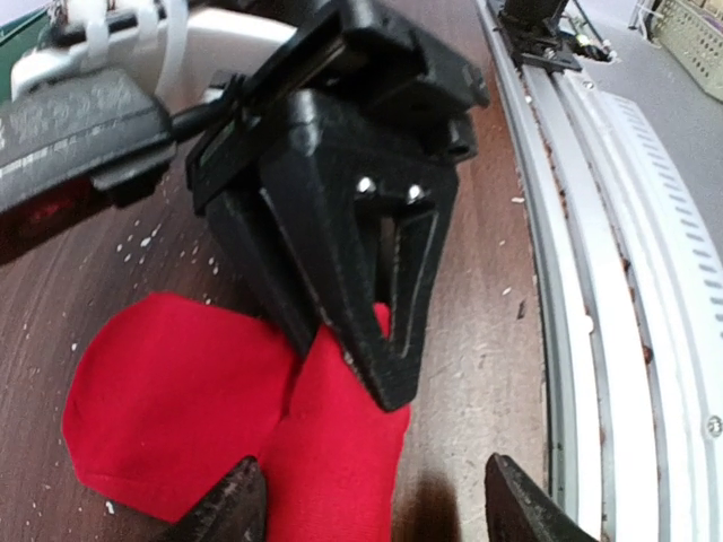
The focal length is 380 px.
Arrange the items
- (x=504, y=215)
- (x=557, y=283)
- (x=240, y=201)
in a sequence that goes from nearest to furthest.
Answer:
1. (x=240, y=201)
2. (x=557, y=283)
3. (x=504, y=215)

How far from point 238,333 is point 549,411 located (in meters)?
0.120

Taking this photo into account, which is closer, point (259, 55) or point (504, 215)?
point (259, 55)

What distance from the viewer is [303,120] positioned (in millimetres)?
79

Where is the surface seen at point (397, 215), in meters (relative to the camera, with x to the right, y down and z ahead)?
(0.008, -0.021, 0.121)

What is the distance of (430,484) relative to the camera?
11.4 centimetres

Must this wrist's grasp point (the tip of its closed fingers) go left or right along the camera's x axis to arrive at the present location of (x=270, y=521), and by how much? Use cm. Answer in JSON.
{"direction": "left", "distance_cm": 2.7}

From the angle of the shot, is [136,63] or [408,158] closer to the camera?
[136,63]

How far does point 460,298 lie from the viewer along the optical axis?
0.154 m

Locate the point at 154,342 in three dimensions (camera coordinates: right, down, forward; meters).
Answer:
(-0.082, 0.023, 0.125)

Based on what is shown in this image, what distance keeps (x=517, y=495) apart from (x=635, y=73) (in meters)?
0.444

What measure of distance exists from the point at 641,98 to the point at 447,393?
34.4cm

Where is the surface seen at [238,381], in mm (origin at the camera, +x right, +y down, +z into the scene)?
(-46, 35, 124)

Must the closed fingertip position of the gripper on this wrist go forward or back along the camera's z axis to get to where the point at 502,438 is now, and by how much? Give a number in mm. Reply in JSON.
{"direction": "forward", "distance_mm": 29}

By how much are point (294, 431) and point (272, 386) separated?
3.2 cm

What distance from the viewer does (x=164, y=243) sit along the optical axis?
0.537ft

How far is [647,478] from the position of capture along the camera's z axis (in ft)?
0.362

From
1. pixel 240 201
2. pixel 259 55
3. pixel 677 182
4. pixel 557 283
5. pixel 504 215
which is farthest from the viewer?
pixel 677 182

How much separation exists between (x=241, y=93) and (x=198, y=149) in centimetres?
3.5

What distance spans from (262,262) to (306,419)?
0.155ft

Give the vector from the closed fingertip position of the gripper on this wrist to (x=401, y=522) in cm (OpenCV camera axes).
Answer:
(0.9, 2.6, 1.4)

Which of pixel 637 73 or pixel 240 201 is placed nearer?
pixel 240 201

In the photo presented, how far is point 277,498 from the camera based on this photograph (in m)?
0.086

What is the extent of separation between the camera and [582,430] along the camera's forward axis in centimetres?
12.3

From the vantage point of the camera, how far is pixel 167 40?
2.47 inches

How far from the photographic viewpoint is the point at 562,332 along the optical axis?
0.146 meters

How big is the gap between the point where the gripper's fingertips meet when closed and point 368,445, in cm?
0.9
